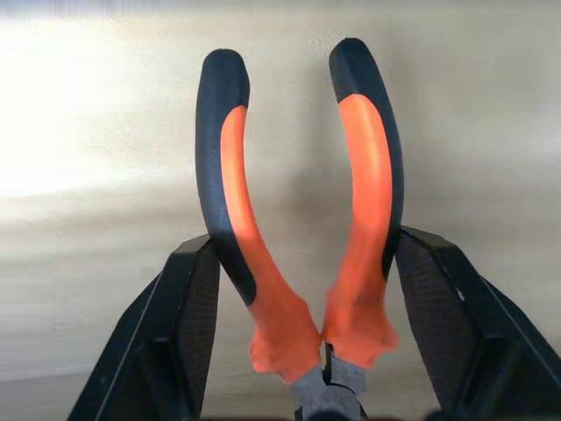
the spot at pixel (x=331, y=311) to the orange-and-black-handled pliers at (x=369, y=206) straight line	3.1 centimeters
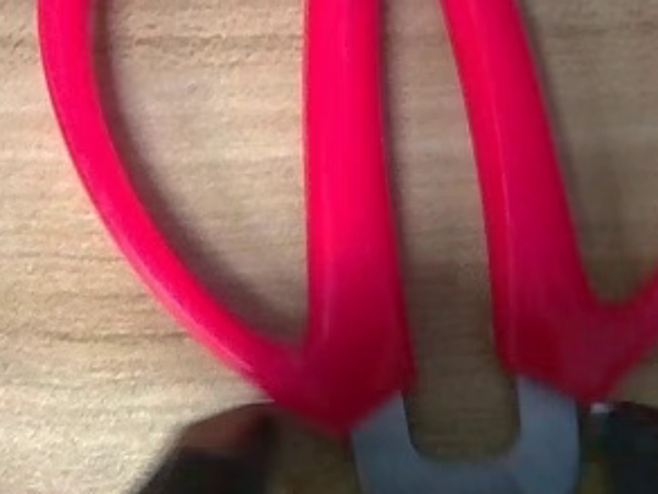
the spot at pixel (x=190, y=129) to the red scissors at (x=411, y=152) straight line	2.9 centimeters
